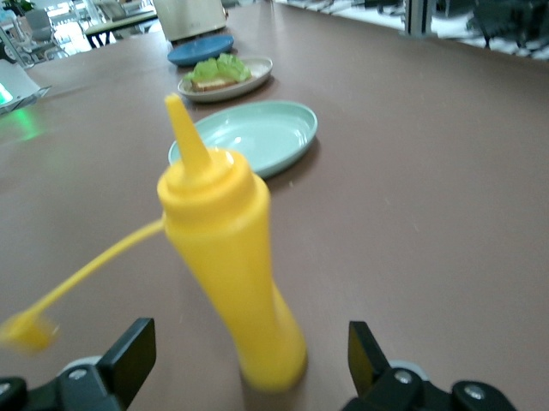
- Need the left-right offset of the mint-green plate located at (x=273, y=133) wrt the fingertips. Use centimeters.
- 0.9 centimetres to the right
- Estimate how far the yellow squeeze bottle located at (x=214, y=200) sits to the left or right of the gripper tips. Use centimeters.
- 1.1 centimetres to the left
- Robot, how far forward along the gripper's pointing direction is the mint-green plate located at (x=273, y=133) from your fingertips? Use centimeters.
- 31.3 centimetres
